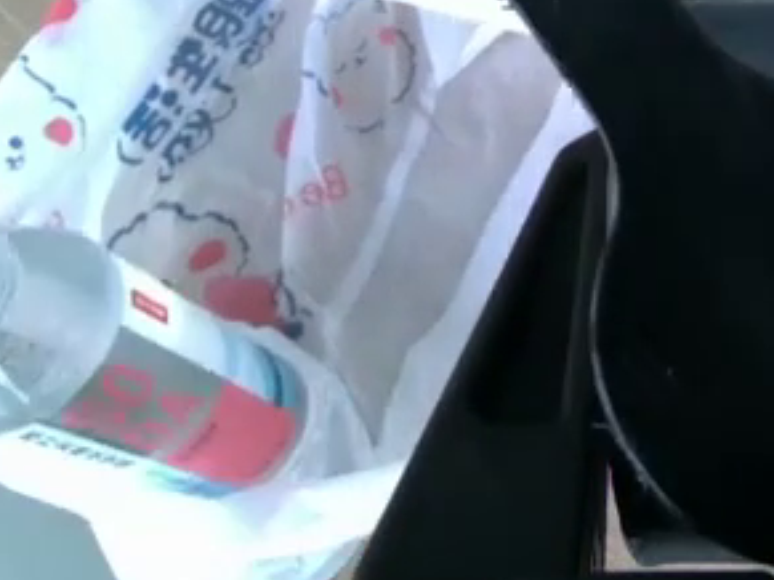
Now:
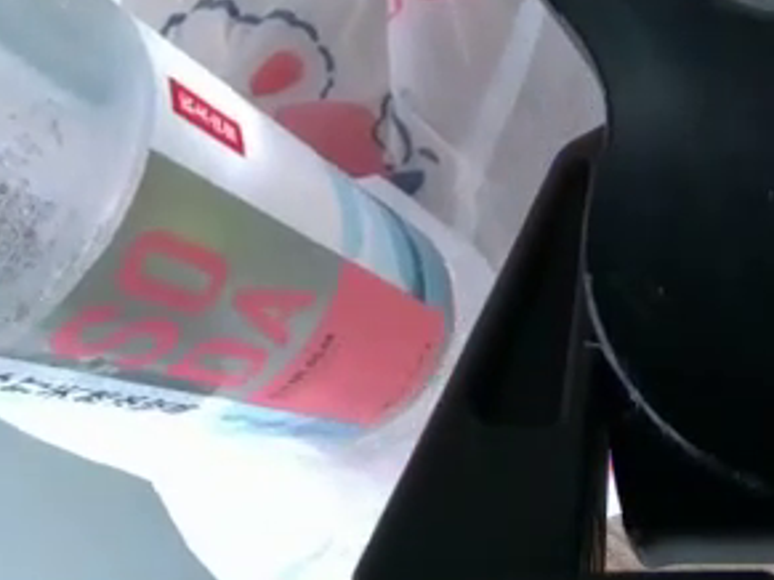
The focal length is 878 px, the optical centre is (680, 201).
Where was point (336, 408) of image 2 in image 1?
[218, 473]
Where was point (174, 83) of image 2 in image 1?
[133, 291]
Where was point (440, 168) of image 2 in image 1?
[313, 321]
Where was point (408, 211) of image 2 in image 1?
[284, 351]
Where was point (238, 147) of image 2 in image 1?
[164, 320]
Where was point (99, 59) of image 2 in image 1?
[99, 284]
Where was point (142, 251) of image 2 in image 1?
[112, 374]
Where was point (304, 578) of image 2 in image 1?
out of view
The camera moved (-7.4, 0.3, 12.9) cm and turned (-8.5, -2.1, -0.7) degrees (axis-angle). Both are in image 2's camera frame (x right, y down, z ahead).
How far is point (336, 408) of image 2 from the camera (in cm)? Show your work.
Match in image 1: (218, 473)
Lens distortion: small
Without the rotation = (218, 473) rotated by (8.5, 2.1, 0.7) degrees = (270, 327)
Disparity in y = 327 - 408 = -81 px
Pixels from centre = 327 - 201 = 126 px
Depth = (focal length * move down - pixels from centre * move ahead) / disparity = (878 * 0.3 - 126 * 12.9) / (-81) = (263.4 - 1625.4) / (-81) = -1362 / (-81) = 16.8 cm
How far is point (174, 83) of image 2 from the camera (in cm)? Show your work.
Match in image 1: (133, 291)
Lens distortion: small
Without the rotation = (133, 291) rotated by (8.5, 2.1, 0.7) degrees = (178, 154)
Disparity in y = 154 - 83 = 71 px
Pixels from centre = 154 - 201 = -47 px
Depth = (focal length * move down - pixels from centre * move ahead) / disparity = (878 * 0.3 - (-47) * 12.9) / 71 = (263.4 - (-606.3)) / 71 = 869.7 / 71 = 12.2 cm
